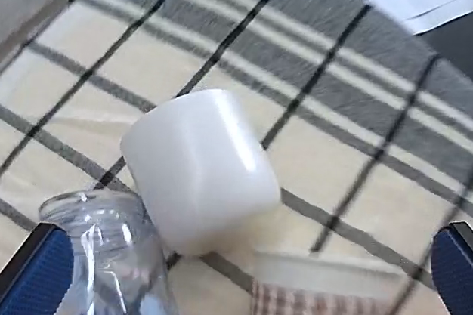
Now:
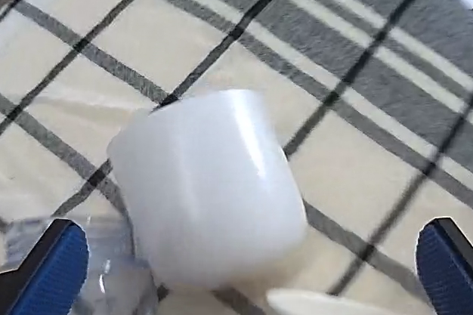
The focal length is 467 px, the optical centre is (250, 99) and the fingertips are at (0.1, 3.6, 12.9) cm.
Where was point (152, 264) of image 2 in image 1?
[162, 233]
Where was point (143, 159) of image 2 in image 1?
[151, 145]
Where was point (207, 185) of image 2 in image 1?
[202, 160]
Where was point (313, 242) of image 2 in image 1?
[288, 217]
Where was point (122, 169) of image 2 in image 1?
[134, 156]
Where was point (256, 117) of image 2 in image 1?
[236, 111]
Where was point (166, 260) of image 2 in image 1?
[173, 228]
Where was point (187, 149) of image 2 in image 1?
[184, 134]
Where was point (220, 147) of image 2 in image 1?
[209, 131]
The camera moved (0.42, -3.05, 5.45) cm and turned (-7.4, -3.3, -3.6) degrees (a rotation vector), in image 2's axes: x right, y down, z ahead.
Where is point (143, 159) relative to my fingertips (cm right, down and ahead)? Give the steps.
Match in image 1: (151, 145)
Lens distortion: small
With the camera's turn undone = (151, 145) rotated by (7.4, 3.3, 3.6) degrees = (178, 79)
Disparity in y = 79 - 159 = -80 px
Pixels from centre = 79 - 99 = -20 px
Depth = (focal length * move down - pixels from centre * move ahead) / disparity = (467 * (-3.05) - (-20) * 5.45) / (-80) = (-1424.35 - (-109)) / (-80) = -1315.35 / (-80) = 16.4 cm
Right of the camera = (x - centre x) * depth / focal length = (143 - 250) * 16.4 / 467 = -3.8 cm
Down from the camera = (y - centre y) * depth / focal length = (159 - 99) * 16.4 / 467 = 2.1 cm
Offset = (right, down, depth) - fingertips = (-3.8, 2.1, 16.4) - (0.1, 3.6, 12.9) = (-3.9, -1.5, 3.5) cm
Is that point where the fingertips would close? no
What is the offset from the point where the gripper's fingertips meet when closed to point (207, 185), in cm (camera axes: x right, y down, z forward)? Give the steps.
Match in image 1: (202, 160)
Lens distortion: small
With the camera's turn undone = (202, 160) rotated by (7.4, 3.3, 3.6) degrees = (228, 97)
Disparity in y = 97 - 185 = -88 px
Pixels from centre = 97 - 99 = -2 px
Depth = (focal length * move down - pixels from centre * move ahead) / disparity = (467 * (-3.05) - (-2) * 5.45) / (-88) = (-1424.35 - (-10.9)) / (-88) = -1413.45 / (-88) = 16.1 cm
Right of the camera = (x - centre x) * depth / focal length = (207 - 250) * 16.1 / 467 = -1.5 cm
Down from the camera = (y - centre y) * depth / focal length = (185 - 99) * 16.1 / 467 = 3.0 cm
Offset = (right, down, depth) - fingertips = (-1.5, 3.0, 16.1) - (0.1, 3.6, 12.9) = (-1.6, -0.6, 3.2) cm
Is that point where the fingertips would close? no
